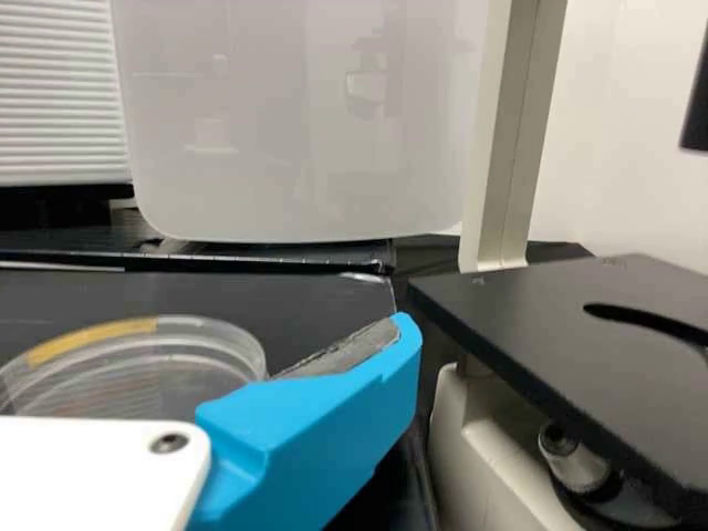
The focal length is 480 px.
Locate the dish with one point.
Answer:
(134, 360)

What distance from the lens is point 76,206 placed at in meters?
0.45

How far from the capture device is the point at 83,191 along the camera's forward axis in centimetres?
44.4

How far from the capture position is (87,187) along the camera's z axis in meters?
0.44
